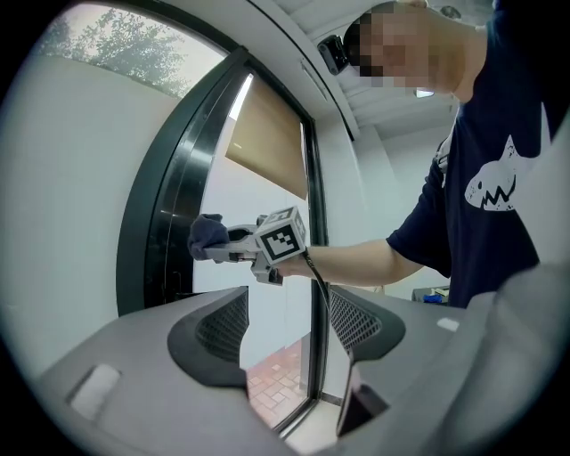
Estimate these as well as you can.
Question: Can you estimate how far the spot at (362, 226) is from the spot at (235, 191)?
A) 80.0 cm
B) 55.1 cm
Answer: A

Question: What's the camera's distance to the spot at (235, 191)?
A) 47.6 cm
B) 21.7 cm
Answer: A

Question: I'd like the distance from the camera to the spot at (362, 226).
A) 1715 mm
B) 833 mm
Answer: B

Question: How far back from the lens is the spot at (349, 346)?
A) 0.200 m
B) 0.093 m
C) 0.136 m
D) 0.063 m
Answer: D

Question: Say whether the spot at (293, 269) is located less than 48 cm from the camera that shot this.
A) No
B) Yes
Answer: B

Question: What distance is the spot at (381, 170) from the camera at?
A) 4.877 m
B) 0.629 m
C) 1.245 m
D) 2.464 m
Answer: C

